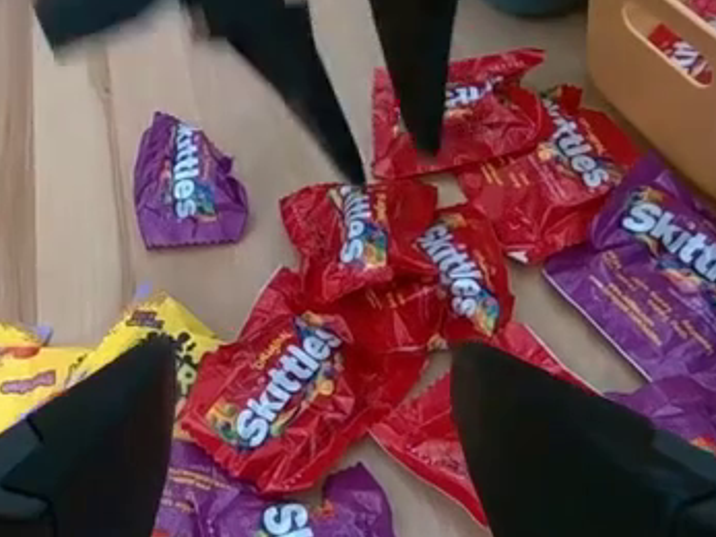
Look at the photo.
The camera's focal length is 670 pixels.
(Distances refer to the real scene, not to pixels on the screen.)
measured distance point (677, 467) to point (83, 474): 2.3 inches.
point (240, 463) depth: 8.9 inches.
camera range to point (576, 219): 11.5 inches.
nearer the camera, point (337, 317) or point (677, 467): Point (677, 467).
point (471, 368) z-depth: 4.1 inches.
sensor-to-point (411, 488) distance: 9.6 inches.
